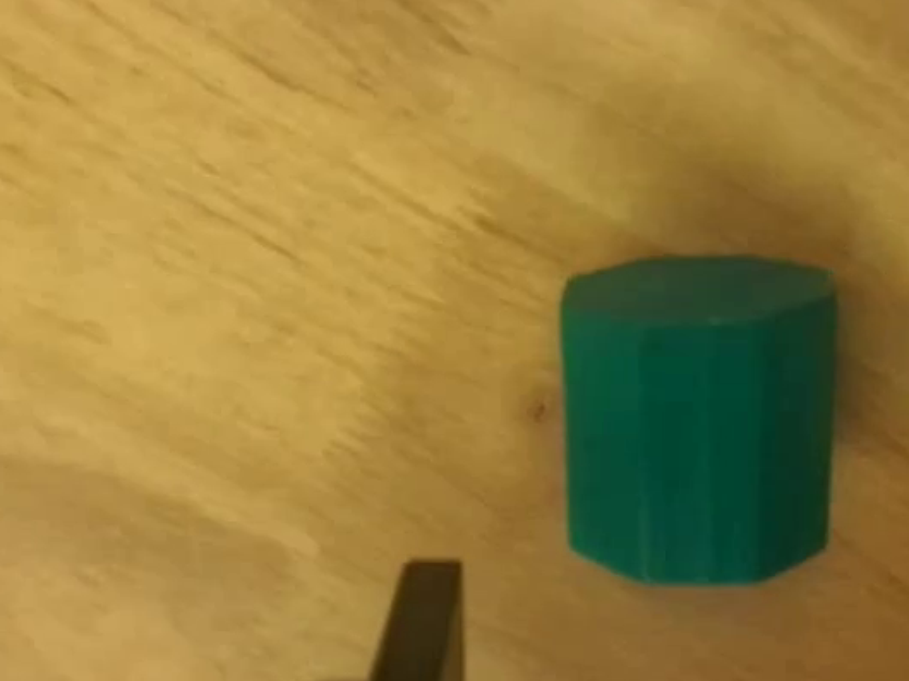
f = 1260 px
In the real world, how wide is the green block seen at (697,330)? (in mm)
36

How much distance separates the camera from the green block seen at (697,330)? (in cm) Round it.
16

